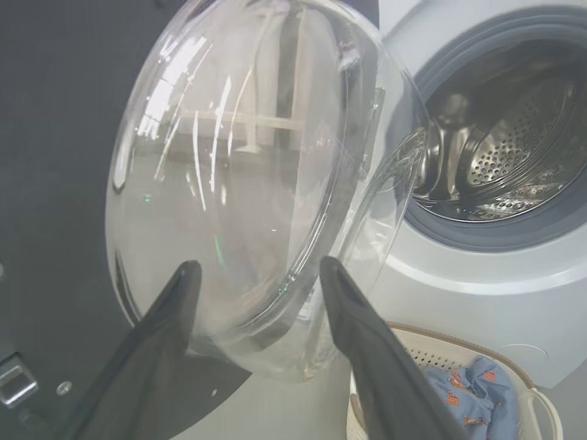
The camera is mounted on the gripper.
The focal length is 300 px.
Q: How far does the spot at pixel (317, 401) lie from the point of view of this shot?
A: About 56.9cm.
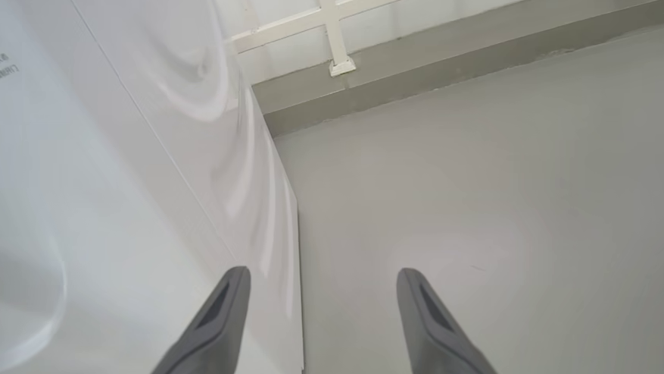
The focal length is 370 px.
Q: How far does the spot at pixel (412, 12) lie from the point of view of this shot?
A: About 110.1cm.
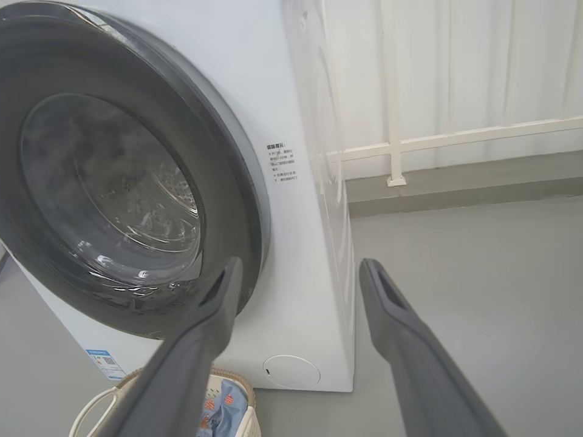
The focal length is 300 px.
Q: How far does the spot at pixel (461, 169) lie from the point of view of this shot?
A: About 121.4cm.
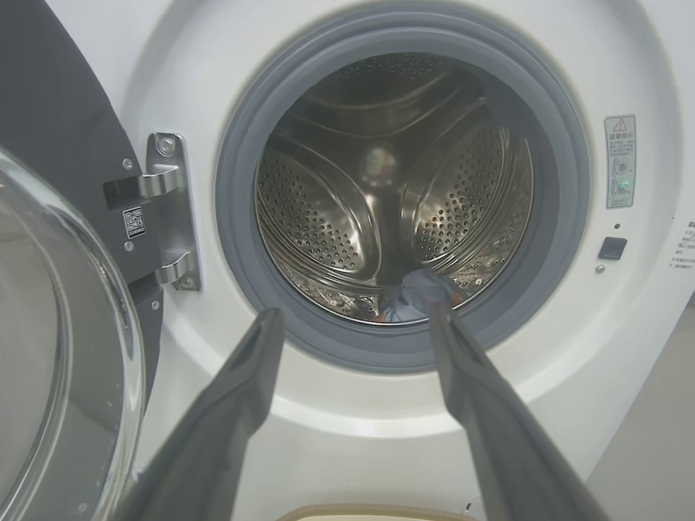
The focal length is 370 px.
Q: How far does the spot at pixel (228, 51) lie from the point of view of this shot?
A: About 25.6cm.
